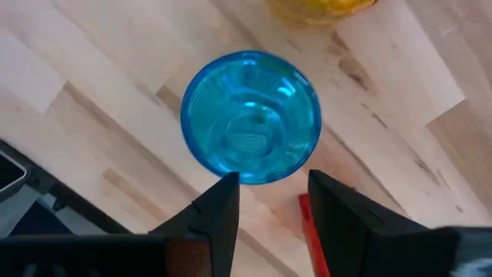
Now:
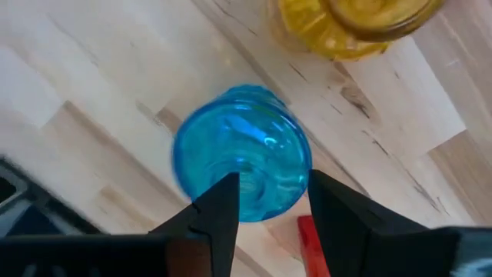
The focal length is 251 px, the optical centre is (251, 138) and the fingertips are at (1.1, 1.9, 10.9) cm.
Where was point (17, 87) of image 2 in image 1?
[17, 70]
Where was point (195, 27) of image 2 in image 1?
[193, 4]
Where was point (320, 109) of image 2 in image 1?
[318, 83]
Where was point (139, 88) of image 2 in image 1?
[138, 66]
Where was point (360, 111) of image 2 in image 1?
[357, 84]
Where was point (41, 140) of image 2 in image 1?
[43, 123]
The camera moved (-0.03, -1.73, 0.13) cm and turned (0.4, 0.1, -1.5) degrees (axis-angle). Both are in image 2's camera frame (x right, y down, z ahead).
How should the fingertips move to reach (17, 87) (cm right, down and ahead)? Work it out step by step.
Same point in image 1: (17, 70)
Lens distortion: small
Corrected for the turn = (17, 70) rotated by (-0.4, -0.1, 1.5) degrees = (18, 66)
Disparity in y = 66 - 87 = -21 px
Pixels from centre = 66 - 138 = -72 px
Depth = (focal length × move down - pixels from centre × move ahead) / disparity = (251 × (-1.73) - (-72) × 0.13) / (-21) = (-434.23 - (-9.36)) / (-21) = -424.87 / (-21) = 20.2 cm
Right of the camera ≈ -19.1 cm
Down from the camera ≈ -4.2 cm
Offset = (right, down, depth) - fingertips = (-19.1, -4.2, 20.2) - (1.1, 1.9, 10.9) = (-20.2, -6.1, 9.3) cm
Between the fingers? no
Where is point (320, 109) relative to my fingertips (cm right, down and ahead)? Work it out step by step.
Same point in image 1: (318, 83)
Lens distortion: small
Corrected for the turn = (318, 83) rotated by (-0.4, -0.1, 1.5) degrees = (319, 87)
Disparity in y = 87 - 109 = -22 px
Pixels from centre = 87 - 138 = -51 px
Depth = (focal length × move down - pixels from centre × move ahead) / disparity = (251 × (-1.73) - (-51) × 0.13) / (-22) = (-434.23 - (-6.63)) / (-22) = -427.6 / (-22) = 19.4 cm
Right of the camera = (x - centre x) × depth / focal length = (320 - 251) × 19.4 / 251 = 5.3 cm
Down from the camera = (y - centre y) × depth / focal length = (109 - 138) × 19.4 / 251 = -2.2 cm
Offset = (right, down, depth) - fingertips = (5.3, -2.2, 19.4) - (1.1, 1.9, 10.9) = (4.2, -4.1, 8.5) cm
Between the fingers? no
